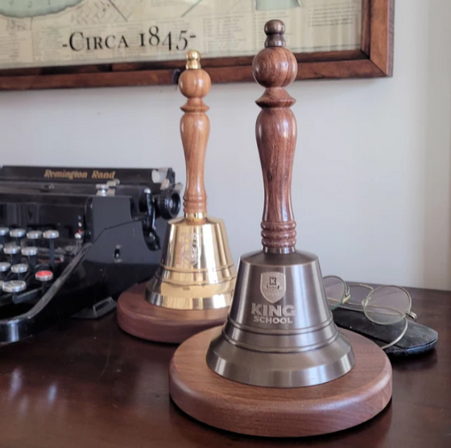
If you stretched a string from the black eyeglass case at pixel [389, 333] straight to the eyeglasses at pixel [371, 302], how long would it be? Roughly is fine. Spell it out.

five centimetres

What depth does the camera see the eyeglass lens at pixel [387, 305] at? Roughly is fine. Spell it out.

seventy-six centimetres

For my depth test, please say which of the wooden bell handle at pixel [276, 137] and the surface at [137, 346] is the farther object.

the surface at [137, 346]

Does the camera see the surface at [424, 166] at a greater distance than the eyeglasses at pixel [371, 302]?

yes

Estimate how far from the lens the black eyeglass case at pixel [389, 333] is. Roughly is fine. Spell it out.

seventy-two centimetres

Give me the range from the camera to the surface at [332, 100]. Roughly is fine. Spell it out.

ninety-five centimetres

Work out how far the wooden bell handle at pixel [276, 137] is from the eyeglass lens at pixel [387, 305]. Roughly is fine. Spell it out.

twenty-one centimetres

